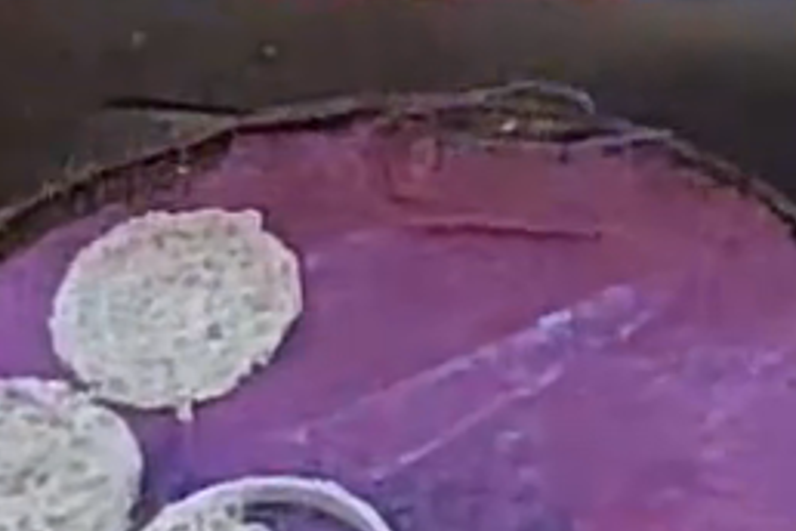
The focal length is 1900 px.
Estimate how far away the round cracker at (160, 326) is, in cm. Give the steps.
Edge pixels: (50, 313), (302, 313)
Actual size ≈ 8.5 cm
Apparent size = 302 − 50 = 252 px
Distance from the camera = focal length × actual size ÷ apparent size = 1900 × 8.5 ÷ 252 = 64.1 cm
